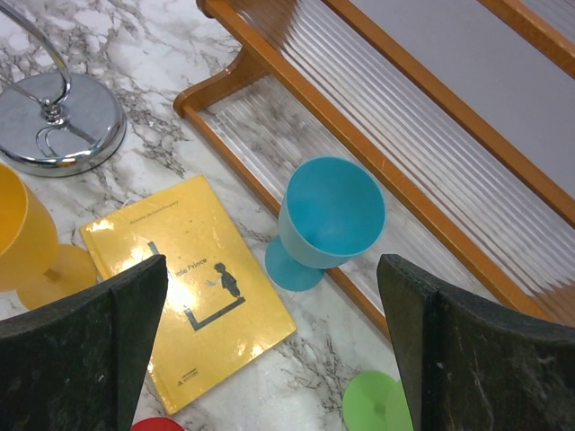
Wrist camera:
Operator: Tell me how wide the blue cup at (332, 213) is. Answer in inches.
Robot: 3.0in, roughly.
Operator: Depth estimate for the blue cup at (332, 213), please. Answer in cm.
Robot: I'd say 33.5cm.
